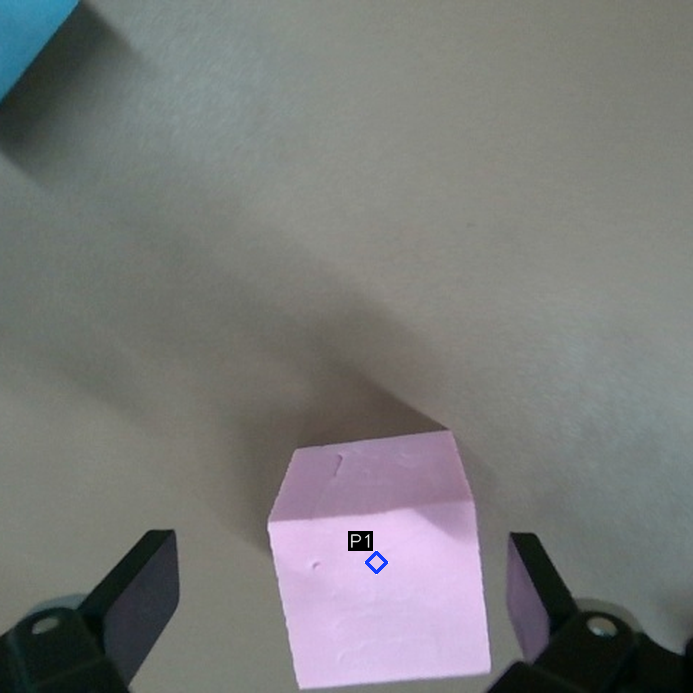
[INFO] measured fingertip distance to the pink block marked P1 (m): 0.010
